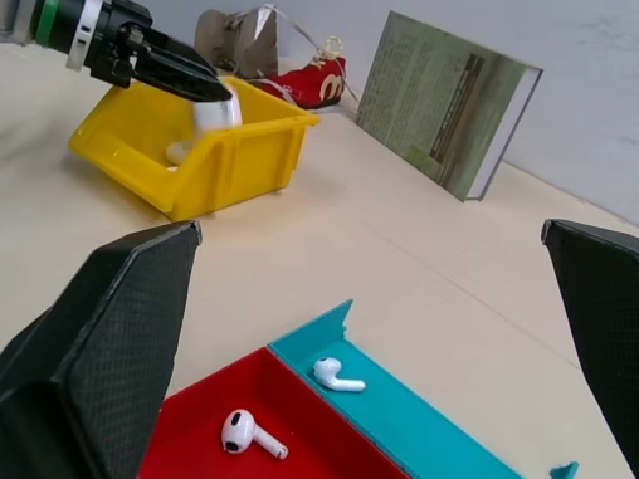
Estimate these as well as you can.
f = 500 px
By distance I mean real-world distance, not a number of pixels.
| the spot at (x=39, y=335) → the spot at (x=622, y=23) length | 875 mm |
| range to the spot at (x=25, y=181) | 399 mm |
| the spot at (x=622, y=23) camera distance | 705 mm |
| farthest of the spot at (x=84, y=468) and the spot at (x=337, y=374) | The spot at (x=337, y=374) |
| distance from camera to the spot at (x=579, y=208) | 735 mm |
| the spot at (x=269, y=195) depth value | 497 mm |
| the spot at (x=337, y=374) distance from the spot at (x=84, y=468) | 247 mm |
